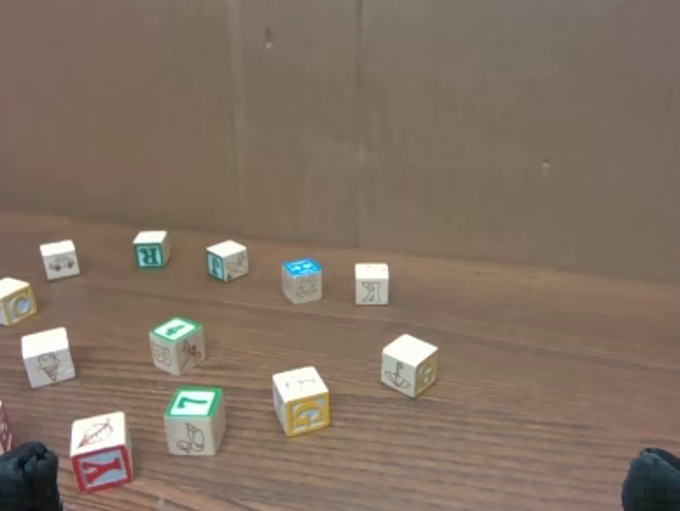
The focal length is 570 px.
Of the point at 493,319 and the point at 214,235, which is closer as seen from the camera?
the point at 493,319

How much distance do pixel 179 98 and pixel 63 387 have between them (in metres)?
0.360

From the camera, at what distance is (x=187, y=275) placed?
58.8cm

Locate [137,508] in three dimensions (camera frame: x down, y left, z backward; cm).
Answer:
(14.1, 11.3, -31.6)

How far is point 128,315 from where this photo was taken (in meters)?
0.513

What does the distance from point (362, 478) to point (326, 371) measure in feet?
0.364

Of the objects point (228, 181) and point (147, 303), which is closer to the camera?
point (147, 303)

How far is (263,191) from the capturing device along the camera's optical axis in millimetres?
662

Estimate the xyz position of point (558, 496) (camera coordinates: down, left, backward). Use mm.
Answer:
(137, -125, -317)

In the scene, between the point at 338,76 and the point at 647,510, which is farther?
the point at 338,76

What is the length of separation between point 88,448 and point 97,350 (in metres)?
0.158

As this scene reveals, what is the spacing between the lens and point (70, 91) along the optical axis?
0.696 m

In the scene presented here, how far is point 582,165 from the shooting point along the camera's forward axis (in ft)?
1.785

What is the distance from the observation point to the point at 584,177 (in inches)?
21.57

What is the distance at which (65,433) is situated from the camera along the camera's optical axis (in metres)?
0.373

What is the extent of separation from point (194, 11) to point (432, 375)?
451 millimetres

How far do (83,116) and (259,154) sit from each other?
23.9 centimetres

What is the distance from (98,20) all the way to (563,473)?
646mm

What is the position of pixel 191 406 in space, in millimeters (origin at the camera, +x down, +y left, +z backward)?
(93, 91, -349)

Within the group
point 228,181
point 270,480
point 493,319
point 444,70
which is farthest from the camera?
point 228,181

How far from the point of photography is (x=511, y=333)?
1.573 feet

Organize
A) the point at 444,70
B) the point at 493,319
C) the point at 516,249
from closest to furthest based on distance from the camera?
1. the point at 493,319
2. the point at 444,70
3. the point at 516,249

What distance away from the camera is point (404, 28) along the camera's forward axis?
0.544 m
